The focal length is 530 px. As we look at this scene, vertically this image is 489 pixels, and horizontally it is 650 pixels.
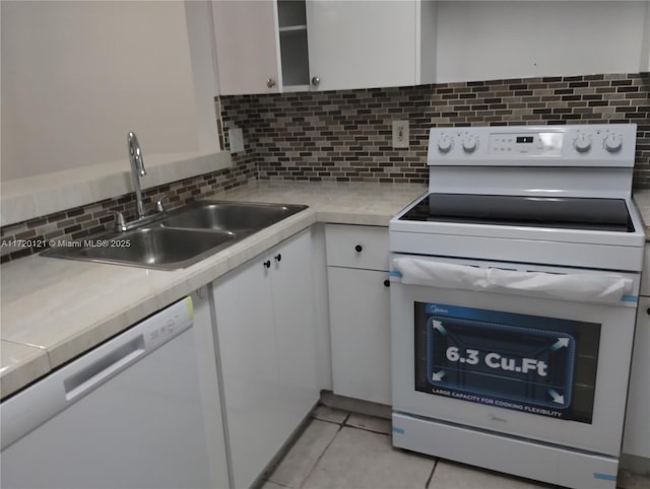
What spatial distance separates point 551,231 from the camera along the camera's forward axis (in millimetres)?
1536

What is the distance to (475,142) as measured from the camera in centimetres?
202

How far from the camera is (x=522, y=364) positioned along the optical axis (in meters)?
1.67

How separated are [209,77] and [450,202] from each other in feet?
3.76

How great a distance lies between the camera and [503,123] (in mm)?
2107

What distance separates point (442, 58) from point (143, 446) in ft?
5.91

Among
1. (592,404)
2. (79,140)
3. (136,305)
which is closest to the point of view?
(136,305)

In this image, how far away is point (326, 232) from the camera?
1.98 metres

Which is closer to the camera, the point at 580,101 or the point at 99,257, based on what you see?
the point at 99,257

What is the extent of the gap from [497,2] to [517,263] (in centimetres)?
110

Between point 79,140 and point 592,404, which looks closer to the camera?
point 592,404

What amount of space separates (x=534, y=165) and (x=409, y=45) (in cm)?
64

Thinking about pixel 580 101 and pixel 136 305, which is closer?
pixel 136 305

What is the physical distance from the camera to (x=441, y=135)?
2.08m

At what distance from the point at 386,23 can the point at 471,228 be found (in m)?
0.84

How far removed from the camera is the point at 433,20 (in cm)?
208

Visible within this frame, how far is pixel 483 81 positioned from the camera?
2.10 metres

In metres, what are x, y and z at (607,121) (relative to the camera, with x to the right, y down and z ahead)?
(1.05, -0.46, 1.96)

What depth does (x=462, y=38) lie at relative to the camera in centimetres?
213

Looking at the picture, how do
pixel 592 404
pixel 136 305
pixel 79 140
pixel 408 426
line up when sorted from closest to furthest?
pixel 136 305
pixel 592 404
pixel 408 426
pixel 79 140

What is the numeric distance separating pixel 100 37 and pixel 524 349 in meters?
2.73

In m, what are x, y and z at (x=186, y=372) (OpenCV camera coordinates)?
(-0.36, 0.33, 1.35)

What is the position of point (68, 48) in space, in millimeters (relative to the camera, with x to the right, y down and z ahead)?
(-1488, -1140, 3057)
